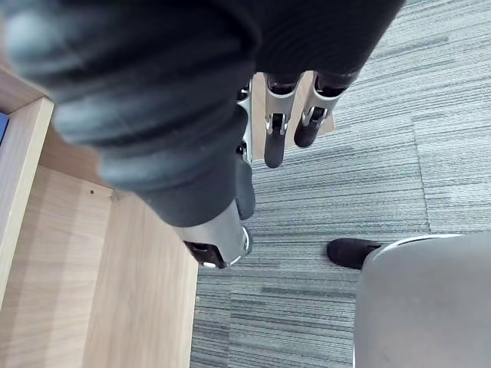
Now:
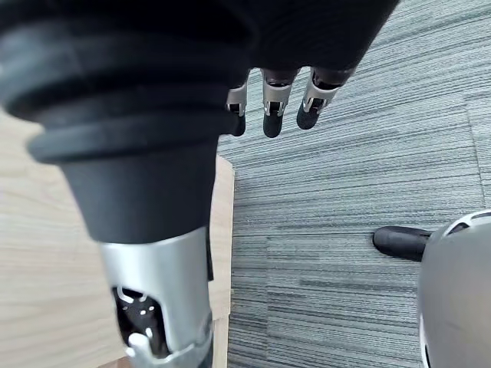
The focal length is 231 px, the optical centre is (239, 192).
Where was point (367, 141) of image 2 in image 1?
[326, 156]
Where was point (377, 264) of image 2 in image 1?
[332, 272]
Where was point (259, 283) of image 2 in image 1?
[224, 290]
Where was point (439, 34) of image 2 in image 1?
[392, 60]
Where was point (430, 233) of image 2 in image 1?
[376, 244]
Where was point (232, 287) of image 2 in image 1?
[199, 296]
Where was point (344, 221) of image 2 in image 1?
[304, 230]
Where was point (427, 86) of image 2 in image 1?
[380, 107]
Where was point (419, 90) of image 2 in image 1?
[372, 110]
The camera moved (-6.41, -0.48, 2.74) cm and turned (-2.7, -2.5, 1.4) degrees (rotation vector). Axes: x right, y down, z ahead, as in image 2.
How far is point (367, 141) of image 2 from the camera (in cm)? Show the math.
Same point in image 1: (326, 156)
Lens distortion: small
Corrected for the turn = (326, 156) rotated by (2.7, 2.5, -1.4) degrees = (337, 142)
Shift in x = 337 - 367 = -30 px
Pixels from centre = 337 - 239 = 98 px
Depth = (focal length · move right - pixels from centre · move ahead) / shift = (231 · (-6.41) - 98 · 2.74) / (-30) = (-1480.71 - 268.52) / (-30) = -1749.23 / (-30) = 58.3 cm
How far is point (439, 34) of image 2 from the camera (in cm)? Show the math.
Same point in image 1: (392, 60)
Lens distortion: too large to triangulate
Depth by eye ≈ 56.4 cm
